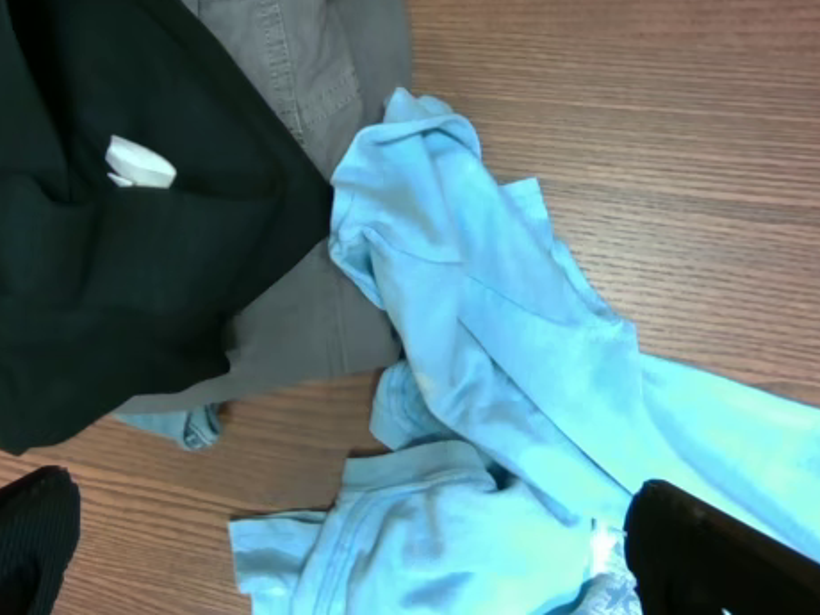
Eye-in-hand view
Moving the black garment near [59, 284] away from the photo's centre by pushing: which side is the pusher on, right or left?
right

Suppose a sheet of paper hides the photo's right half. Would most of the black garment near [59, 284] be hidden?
no

